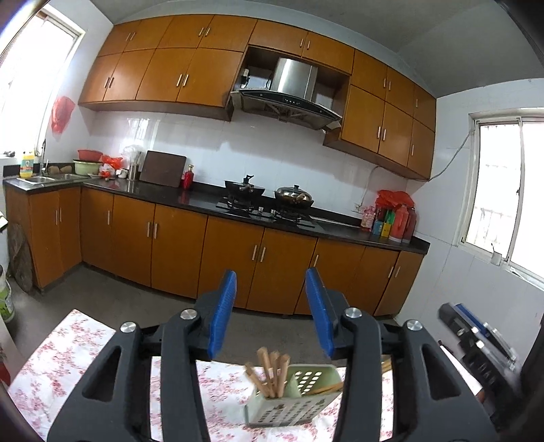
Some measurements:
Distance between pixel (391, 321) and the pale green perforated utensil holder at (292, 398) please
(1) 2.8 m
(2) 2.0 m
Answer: 2
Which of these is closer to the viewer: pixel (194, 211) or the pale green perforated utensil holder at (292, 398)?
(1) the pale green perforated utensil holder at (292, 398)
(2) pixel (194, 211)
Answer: 1
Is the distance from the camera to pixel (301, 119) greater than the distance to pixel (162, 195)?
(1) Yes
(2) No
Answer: 1
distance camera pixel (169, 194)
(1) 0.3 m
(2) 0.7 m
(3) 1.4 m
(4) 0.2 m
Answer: 3
